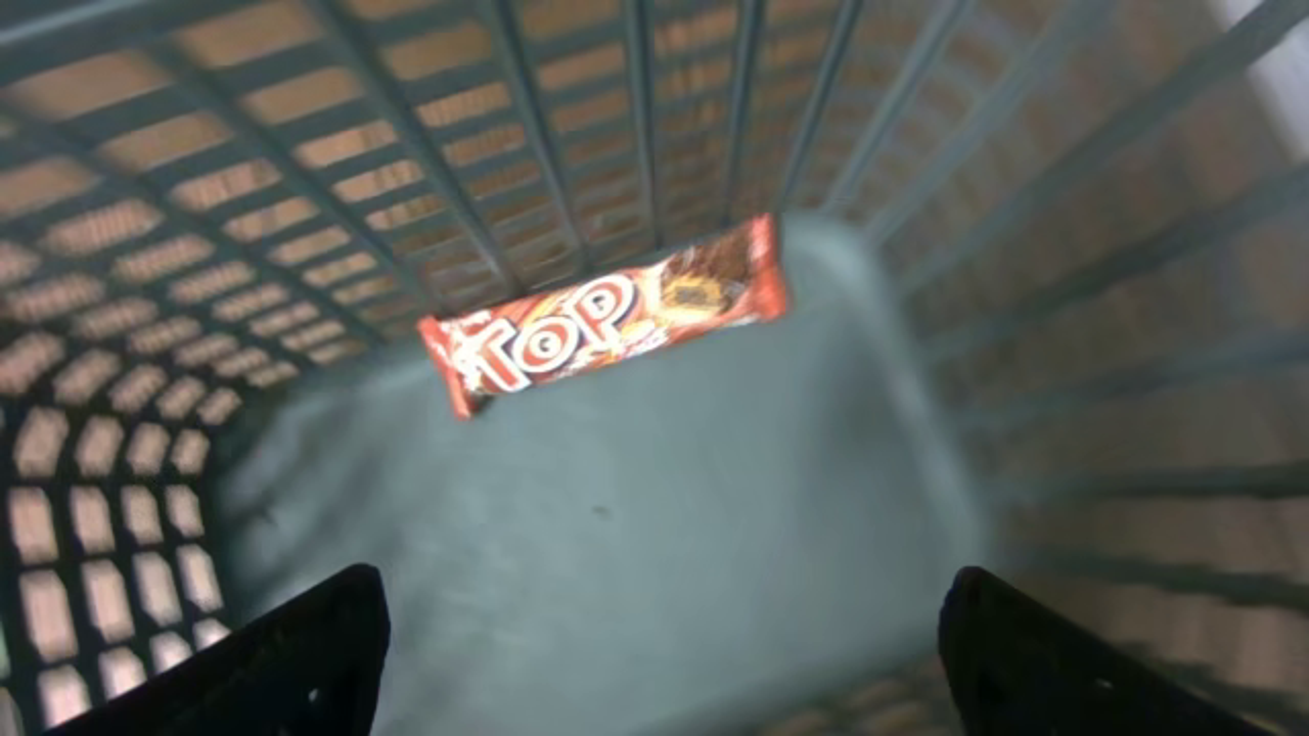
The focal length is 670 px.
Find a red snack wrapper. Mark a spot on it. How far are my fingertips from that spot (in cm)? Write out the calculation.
Where the fingertips would meet: at (654, 604), depth ≈ 9.5 cm
Red snack wrapper: at (561, 334), depth ≈ 32.3 cm
Ahead = object depth − fingertip depth = 32.3 − 9.5 = 22.8 cm
Right of the fingertips ≈ -4.7 cm
Down from the fingertips ≈ -5.1 cm
Distance = √(ahead² + right² + down²) = √(22.8² + (-4.7)² + (-5.1)²) = 23.8 cm
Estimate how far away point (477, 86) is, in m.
0.185
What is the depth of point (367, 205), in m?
0.219
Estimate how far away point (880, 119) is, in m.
0.264
